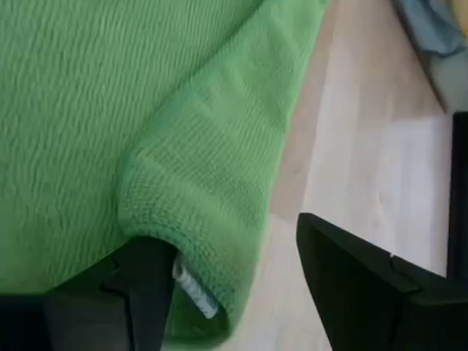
* **hand-frame displacement to the white tag at <196, 288>:** left: 1.3 cm; down: 1.4 cm; back: 1.4 cm
